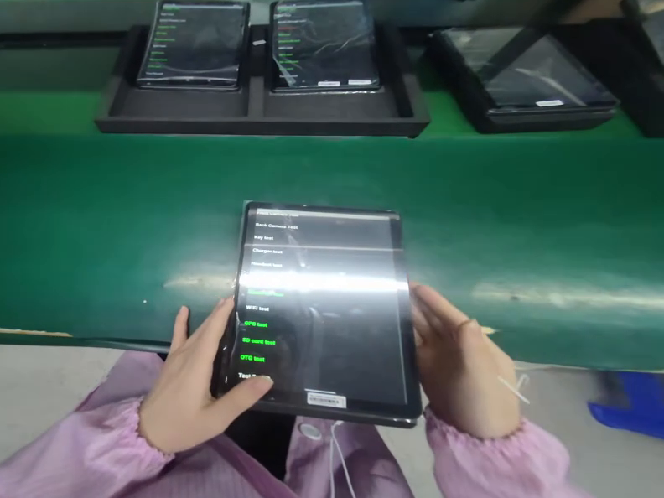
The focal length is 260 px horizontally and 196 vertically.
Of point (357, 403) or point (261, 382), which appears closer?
point (261, 382)

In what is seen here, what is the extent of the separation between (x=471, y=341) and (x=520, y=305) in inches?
5.63

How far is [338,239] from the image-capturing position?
291 millimetres

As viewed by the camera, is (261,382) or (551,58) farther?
(551,58)

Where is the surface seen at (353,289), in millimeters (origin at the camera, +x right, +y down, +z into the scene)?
(16, 49, 279)

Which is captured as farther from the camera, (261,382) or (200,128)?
(200,128)

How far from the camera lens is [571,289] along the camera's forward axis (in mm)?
395

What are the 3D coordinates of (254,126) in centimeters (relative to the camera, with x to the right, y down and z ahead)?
(-9.5, -21.4, 32.8)

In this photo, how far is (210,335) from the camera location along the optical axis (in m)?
0.20

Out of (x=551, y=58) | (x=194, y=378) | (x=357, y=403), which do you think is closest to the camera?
(x=194, y=378)

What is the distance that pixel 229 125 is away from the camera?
0.31 metres

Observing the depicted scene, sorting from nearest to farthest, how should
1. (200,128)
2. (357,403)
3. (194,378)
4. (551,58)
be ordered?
1. (194,378)
2. (357,403)
3. (200,128)
4. (551,58)

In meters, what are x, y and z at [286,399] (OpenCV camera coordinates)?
(-0.038, 0.164, 0.230)

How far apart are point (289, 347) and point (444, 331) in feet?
0.45

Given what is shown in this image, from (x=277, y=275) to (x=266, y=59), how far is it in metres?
0.44

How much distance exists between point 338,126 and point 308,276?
0.874ft

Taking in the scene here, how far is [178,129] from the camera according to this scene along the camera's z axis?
0.954ft

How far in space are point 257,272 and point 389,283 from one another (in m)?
0.12

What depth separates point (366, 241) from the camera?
302 mm

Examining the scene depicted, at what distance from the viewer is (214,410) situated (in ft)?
0.59

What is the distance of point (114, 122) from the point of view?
25.9 cm

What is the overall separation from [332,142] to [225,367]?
0.36 metres

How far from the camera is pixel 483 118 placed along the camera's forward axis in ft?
1.48
